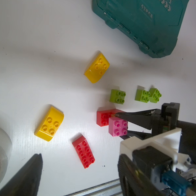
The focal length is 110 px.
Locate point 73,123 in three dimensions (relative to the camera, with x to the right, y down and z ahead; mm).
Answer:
(-59, 55, 249)

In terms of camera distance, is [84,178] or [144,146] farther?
[84,178]

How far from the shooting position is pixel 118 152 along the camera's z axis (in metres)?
0.339

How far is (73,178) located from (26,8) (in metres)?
0.350

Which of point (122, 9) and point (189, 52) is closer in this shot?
point (122, 9)

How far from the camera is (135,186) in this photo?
0.072 m

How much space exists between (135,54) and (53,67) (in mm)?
231

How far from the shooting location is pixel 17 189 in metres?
0.055

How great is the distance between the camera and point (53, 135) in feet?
0.747

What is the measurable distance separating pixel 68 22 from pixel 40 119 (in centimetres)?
19.3

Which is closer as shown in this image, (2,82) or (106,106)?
(2,82)

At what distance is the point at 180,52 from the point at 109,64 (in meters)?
0.327

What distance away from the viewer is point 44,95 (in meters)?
0.207

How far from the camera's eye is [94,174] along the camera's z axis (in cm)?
30.1

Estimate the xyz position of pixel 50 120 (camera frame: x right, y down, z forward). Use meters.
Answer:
(-0.093, 0.042, 0.201)

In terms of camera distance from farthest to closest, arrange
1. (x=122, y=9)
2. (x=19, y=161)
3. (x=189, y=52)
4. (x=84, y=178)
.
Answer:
(x=189, y=52), (x=84, y=178), (x=122, y=9), (x=19, y=161)

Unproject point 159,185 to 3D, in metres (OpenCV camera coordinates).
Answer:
(0.059, 0.082, 0.121)

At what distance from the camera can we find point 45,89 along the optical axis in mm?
207

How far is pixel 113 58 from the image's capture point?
11.37 inches

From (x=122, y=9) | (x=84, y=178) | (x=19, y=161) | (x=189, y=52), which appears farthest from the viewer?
(x=189, y=52)

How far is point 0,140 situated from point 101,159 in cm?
24.5

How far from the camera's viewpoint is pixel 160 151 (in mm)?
134

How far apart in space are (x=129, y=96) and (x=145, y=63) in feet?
0.348
